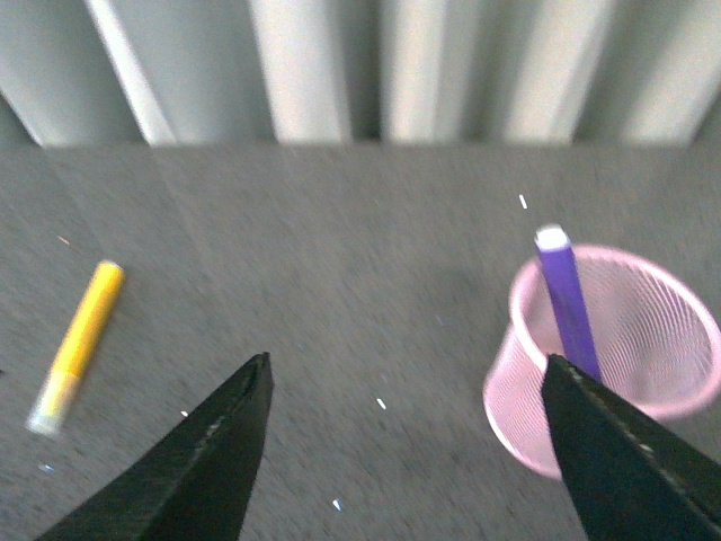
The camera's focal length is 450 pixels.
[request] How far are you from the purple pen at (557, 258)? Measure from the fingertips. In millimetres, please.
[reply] 136
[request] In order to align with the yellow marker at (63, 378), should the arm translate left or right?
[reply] left
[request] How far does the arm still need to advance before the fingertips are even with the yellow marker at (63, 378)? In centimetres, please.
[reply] 14.2
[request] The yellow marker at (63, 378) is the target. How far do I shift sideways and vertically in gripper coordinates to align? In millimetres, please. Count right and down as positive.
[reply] (-203, 133)
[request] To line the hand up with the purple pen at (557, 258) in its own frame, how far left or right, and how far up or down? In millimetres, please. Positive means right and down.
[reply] (82, 26)
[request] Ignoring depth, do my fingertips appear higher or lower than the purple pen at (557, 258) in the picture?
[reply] lower
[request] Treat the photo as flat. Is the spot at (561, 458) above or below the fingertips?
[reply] below
